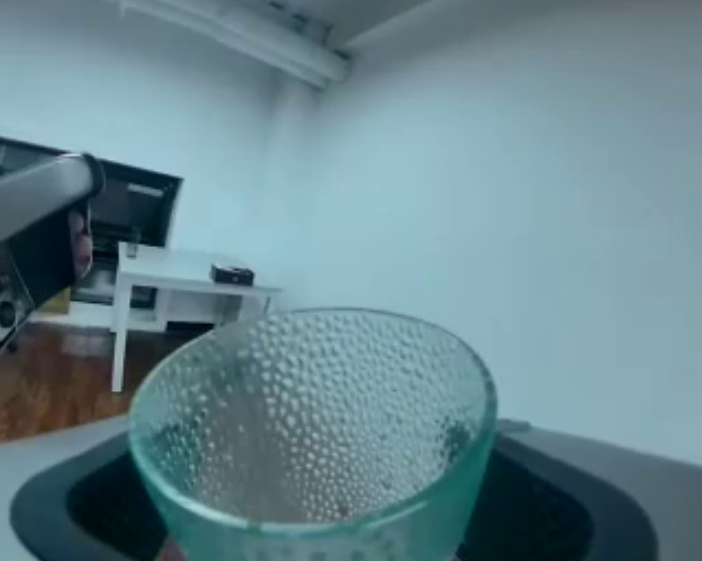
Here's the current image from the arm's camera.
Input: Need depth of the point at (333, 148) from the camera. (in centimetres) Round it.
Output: Around 198 centimetres.
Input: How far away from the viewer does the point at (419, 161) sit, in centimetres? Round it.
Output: 144 centimetres or so.
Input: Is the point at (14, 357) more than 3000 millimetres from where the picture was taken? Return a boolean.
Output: False
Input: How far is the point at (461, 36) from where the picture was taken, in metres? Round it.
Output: I'd estimate 1.26 metres.
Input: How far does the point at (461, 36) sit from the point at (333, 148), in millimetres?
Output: Somewhere around 979 millimetres.
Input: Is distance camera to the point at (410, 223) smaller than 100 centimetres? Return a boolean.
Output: False
